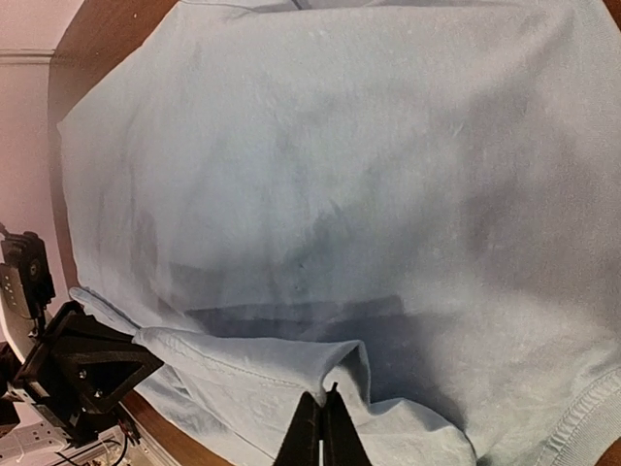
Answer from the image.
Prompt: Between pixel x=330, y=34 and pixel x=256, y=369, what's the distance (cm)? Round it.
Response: Roughly 15 centimeters in a straight line.

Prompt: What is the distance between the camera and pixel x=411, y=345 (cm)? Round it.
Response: I'd estimate 13 centimeters.

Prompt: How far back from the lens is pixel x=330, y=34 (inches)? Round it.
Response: It's roughly 5 inches from the lens.

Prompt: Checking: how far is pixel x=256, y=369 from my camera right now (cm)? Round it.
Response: Around 14 centimeters.

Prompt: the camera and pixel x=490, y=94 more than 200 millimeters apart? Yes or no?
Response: No.

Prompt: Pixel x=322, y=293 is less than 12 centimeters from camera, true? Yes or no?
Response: No.

